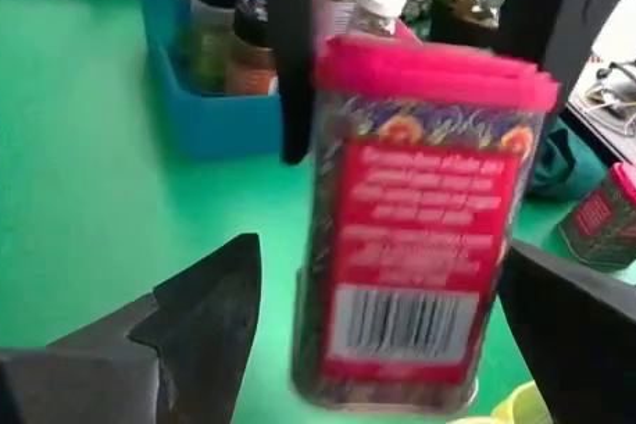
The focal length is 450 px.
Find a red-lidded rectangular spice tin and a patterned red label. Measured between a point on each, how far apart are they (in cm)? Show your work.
Red-lidded rectangular spice tin: pixel (432, 113), depth ≈ 7.9 cm
Patterned red label: pixel (425, 195), depth ≈ 8.5 cm
Difference across the image ≈ 1.5 cm
Depth difference = 8.5 - 7.9 = 0.6 cm
Straight-line distance = sqrt(difference across the image^2 + depth difference^2) = sqrt(1.5^2 + 0.6^2) = 1.6 cm
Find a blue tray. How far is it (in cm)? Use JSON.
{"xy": [228, 127], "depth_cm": 33.4}
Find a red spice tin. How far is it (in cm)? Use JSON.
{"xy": [635, 209], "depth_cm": 34.9}
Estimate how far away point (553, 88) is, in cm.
8.2
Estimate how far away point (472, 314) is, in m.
0.095
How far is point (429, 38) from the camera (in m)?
0.620
